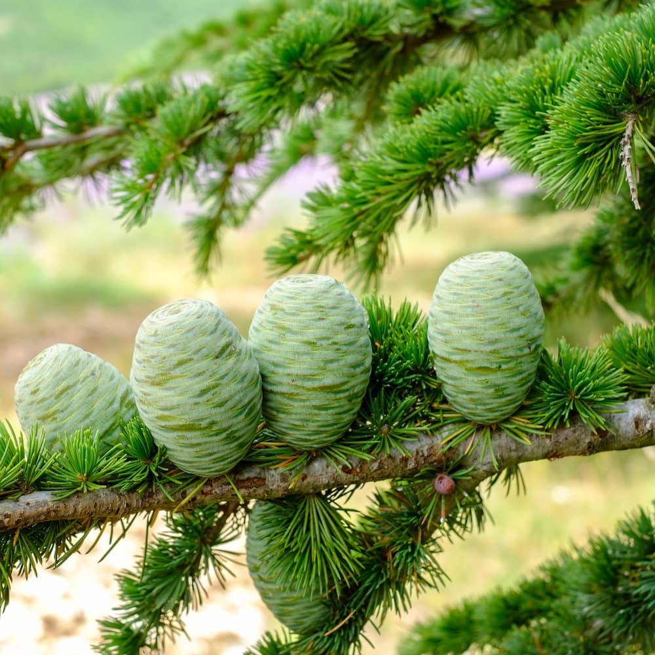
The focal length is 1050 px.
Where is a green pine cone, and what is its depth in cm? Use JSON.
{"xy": [310, 359], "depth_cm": 48.5}
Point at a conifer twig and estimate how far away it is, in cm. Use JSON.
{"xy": [629, 158], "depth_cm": 46.8}
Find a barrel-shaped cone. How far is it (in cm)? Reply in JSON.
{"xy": [196, 386], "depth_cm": 46.7}
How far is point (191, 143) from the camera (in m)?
0.710
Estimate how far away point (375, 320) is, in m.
0.544
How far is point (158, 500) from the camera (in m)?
0.485
